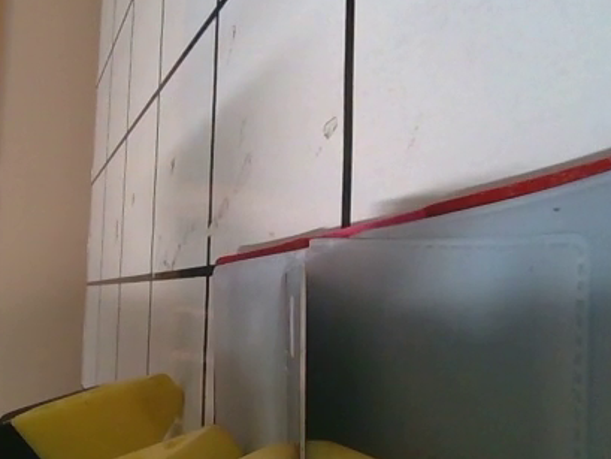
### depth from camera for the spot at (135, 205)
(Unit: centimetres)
36.2 centimetres

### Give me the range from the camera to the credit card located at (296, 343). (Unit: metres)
0.122 metres

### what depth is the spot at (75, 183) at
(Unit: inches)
25.1 inches

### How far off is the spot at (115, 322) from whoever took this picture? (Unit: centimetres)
40.1 centimetres

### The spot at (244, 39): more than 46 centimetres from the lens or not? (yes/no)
No

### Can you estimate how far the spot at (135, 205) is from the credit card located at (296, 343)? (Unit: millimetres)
264 millimetres

